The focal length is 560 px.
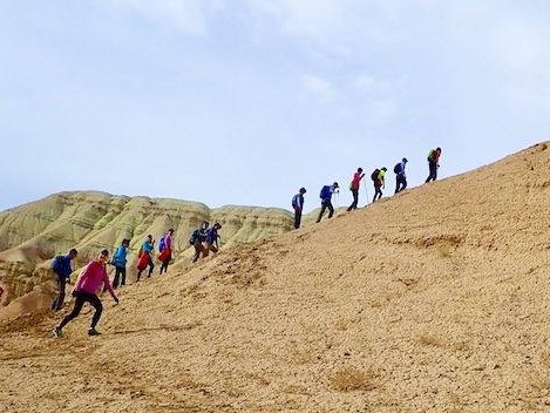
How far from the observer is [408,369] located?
20.9 feet

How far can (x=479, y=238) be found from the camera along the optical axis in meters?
10.8

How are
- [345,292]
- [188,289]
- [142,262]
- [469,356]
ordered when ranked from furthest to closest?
[142,262], [188,289], [345,292], [469,356]

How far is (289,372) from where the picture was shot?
6737 mm

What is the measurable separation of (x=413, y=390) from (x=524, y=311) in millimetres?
2853

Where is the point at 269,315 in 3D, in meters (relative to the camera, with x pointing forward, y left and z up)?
(9.70, 0.09, -1.89)

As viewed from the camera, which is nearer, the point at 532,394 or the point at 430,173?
the point at 532,394

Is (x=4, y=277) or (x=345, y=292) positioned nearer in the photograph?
(x=345, y=292)

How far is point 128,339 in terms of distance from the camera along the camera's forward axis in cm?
928

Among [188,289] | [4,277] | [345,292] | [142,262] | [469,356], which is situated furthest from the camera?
[4,277]

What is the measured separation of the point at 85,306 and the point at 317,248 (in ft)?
17.3

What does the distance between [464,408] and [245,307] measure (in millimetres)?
5776

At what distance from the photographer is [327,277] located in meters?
11.1

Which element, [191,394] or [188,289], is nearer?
[191,394]

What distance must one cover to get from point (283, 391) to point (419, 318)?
9.92ft

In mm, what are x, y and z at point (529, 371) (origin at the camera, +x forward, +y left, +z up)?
(5802, -2809, -1825)

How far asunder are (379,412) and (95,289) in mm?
5968

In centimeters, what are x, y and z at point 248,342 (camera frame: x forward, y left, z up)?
(829, 38, -202)

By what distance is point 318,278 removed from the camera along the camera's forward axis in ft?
36.5

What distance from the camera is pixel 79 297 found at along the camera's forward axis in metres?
9.54

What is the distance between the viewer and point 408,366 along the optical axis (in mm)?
6456

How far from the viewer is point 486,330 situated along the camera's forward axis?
7.22m

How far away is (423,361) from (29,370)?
4.88 meters
